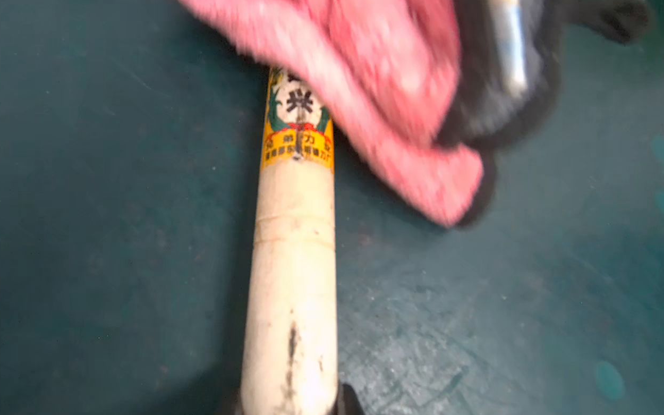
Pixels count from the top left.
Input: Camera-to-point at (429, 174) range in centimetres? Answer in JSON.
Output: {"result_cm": 11.0}
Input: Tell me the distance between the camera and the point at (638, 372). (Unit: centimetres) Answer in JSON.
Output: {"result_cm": 13.7}
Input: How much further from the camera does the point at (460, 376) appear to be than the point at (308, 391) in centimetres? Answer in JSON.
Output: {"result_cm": 4.1}
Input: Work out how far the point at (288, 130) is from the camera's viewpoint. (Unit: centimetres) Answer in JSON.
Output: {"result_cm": 10.0}
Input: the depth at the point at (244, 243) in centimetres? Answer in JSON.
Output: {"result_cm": 10.6}
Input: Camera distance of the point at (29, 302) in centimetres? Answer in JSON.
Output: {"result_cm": 8.2}
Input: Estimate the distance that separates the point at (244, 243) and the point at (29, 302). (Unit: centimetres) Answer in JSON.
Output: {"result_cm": 5.8}
